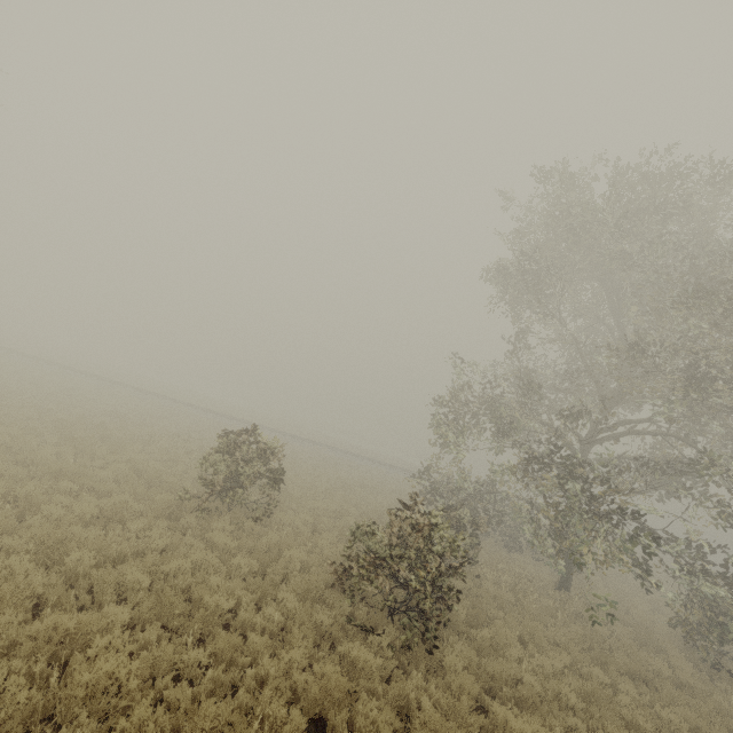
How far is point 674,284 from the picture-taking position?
42.8ft

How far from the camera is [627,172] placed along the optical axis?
15.7 meters

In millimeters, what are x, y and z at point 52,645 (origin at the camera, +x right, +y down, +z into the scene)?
(-4597, 4078, 5359)

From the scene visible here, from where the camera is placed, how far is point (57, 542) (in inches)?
323

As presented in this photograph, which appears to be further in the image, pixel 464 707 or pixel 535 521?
pixel 535 521

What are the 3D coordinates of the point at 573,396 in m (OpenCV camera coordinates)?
(9.69, 1.42, 17.19)

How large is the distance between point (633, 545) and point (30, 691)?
1244cm

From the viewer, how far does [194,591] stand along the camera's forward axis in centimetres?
759

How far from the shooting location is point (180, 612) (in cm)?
670

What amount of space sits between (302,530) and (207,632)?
6956 mm

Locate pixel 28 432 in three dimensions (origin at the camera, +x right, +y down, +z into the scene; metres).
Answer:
(-12.72, 2.47, 13.77)

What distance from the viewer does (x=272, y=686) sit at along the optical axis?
18.9ft

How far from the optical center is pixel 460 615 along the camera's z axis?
10227mm

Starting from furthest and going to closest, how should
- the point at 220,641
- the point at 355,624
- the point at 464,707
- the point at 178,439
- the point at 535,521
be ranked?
the point at 178,439
the point at 535,521
the point at 355,624
the point at 464,707
the point at 220,641

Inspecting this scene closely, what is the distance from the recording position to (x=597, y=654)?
409 inches

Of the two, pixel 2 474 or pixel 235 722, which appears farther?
pixel 2 474

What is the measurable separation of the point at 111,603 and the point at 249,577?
9.46 feet

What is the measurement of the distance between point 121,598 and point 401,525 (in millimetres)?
5854

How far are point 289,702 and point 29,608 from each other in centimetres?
452

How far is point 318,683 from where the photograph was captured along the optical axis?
5.92 meters

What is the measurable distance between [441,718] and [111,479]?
11.5 m

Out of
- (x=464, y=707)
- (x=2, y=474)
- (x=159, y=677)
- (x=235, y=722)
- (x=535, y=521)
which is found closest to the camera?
(x=235, y=722)

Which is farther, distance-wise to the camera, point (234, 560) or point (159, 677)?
point (234, 560)
